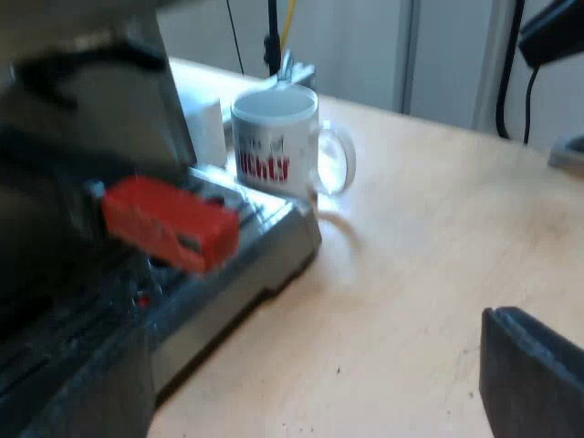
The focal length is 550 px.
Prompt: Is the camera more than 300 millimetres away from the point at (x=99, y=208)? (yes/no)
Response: No

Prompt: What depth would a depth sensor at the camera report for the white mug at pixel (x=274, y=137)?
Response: About 478 millimetres

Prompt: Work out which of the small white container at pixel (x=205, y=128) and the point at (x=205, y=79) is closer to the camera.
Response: The small white container at pixel (x=205, y=128)

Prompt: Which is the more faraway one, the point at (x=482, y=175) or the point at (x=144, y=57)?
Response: The point at (x=482, y=175)

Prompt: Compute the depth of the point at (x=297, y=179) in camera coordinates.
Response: About 515 millimetres

